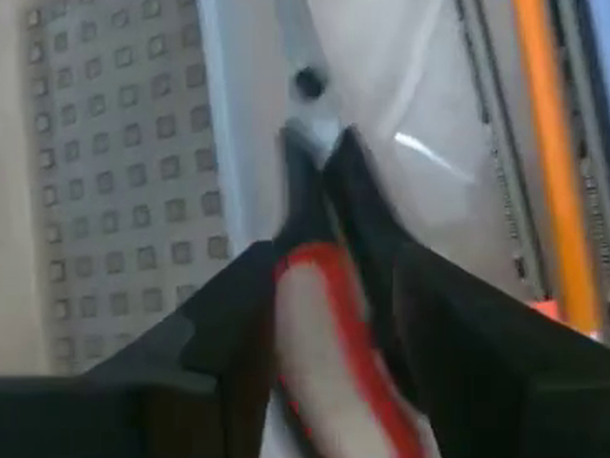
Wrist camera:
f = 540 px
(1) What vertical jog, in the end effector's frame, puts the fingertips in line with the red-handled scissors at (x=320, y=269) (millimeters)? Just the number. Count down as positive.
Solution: 39
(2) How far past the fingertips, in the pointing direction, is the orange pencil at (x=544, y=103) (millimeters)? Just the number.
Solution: 53
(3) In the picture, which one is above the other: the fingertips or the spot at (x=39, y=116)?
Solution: The spot at (x=39, y=116).
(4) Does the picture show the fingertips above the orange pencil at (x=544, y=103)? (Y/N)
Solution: N.
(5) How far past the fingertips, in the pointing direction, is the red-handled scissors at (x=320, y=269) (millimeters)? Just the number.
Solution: 67
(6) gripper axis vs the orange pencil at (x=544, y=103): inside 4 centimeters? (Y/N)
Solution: N.
